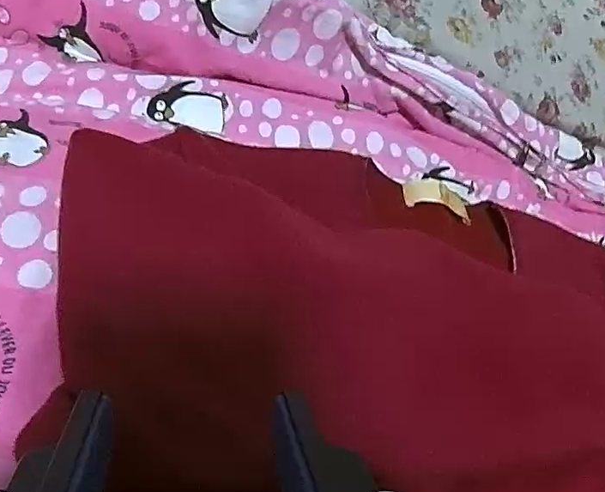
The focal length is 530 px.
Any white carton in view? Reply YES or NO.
NO

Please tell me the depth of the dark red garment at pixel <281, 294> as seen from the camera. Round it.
Around 19 cm

